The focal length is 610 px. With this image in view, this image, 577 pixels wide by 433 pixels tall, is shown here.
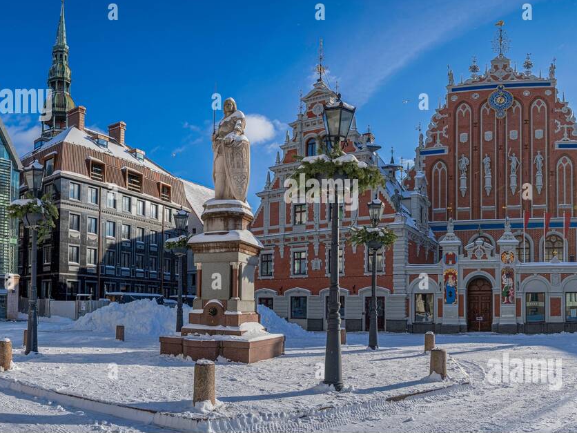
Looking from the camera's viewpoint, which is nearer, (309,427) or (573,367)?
(309,427)

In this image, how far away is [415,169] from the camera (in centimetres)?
4746

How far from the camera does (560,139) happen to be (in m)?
44.1

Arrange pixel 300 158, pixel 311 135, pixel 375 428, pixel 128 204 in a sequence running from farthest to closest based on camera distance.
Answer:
pixel 128 204 > pixel 311 135 > pixel 300 158 > pixel 375 428

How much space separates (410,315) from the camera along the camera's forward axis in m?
38.7

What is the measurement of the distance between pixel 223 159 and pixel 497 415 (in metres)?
10.6

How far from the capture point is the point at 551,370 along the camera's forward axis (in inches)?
621

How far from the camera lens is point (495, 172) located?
4512cm

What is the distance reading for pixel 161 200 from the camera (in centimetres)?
6278

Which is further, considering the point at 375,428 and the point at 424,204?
the point at 424,204

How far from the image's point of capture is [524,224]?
42.7 metres

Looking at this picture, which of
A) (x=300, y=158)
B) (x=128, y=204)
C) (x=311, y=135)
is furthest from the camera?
(x=128, y=204)

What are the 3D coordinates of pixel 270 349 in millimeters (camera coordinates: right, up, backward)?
(-507, -3748, -17223)

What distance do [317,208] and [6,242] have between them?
27.1m

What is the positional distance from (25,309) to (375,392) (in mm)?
49939

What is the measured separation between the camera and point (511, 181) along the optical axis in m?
44.6

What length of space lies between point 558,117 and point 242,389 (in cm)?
4087

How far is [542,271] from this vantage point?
37037 mm

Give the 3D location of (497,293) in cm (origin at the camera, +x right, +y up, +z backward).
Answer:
(1306, -482, -3726)

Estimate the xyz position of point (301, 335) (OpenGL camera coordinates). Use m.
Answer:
(0.74, -6.40, -32.58)

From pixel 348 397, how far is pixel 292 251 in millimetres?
32265

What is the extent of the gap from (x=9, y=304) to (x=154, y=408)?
1846 inches

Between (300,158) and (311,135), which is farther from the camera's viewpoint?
(311,135)
